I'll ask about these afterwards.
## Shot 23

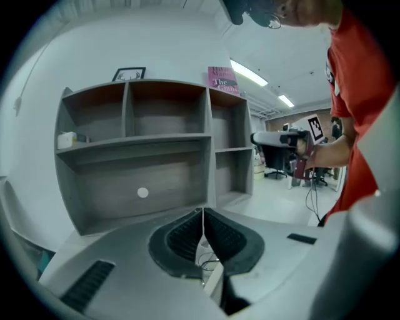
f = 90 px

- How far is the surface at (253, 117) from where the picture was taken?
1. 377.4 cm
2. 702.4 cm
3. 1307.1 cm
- 1
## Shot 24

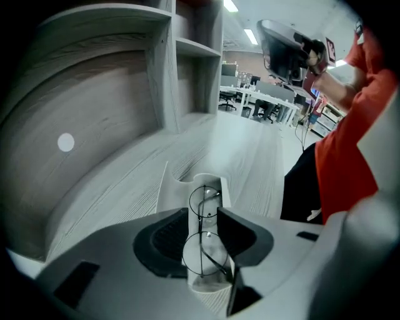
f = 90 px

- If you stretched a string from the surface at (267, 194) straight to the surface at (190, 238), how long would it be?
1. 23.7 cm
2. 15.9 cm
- 2
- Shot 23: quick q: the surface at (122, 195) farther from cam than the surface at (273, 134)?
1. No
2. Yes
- 2
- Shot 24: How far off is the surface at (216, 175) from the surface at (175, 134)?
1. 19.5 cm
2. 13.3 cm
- 1
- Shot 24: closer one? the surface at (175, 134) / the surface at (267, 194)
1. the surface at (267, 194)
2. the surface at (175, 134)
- 1
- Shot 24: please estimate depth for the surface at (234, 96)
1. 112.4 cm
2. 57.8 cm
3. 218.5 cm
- 3
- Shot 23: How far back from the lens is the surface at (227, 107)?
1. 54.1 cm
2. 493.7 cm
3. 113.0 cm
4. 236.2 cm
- 1
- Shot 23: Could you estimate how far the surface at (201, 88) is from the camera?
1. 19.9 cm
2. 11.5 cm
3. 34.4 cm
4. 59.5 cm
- 3
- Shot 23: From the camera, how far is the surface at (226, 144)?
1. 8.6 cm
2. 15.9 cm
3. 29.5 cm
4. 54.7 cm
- 4
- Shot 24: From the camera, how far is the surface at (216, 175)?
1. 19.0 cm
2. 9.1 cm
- 1
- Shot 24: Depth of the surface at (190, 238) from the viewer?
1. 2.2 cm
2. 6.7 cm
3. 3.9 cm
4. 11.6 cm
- 4
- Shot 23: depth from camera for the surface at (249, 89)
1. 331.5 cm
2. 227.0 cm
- 2
